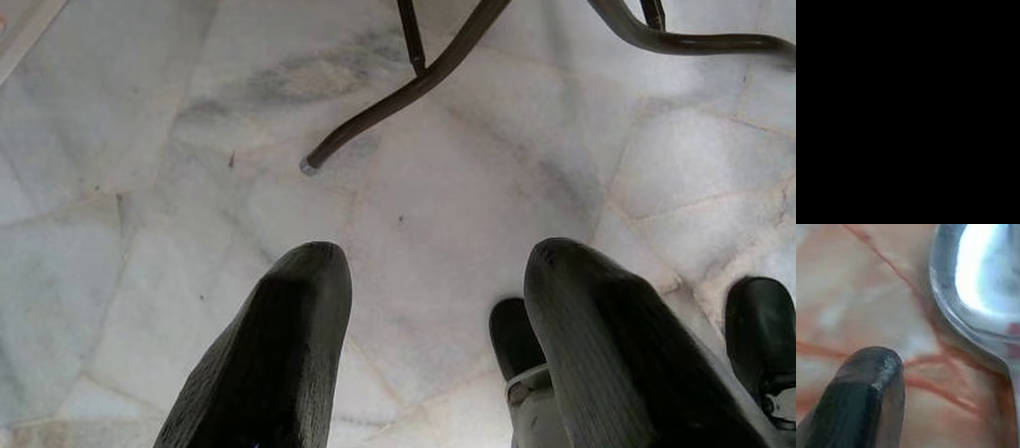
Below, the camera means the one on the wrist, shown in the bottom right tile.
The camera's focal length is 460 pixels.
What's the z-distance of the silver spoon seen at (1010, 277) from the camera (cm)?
12.8
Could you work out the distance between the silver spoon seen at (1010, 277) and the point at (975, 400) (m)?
0.041
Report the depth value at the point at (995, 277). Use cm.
12.9
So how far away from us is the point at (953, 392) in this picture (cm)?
10.6
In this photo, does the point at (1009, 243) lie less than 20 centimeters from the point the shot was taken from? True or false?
True.
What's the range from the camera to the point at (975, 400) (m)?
0.104
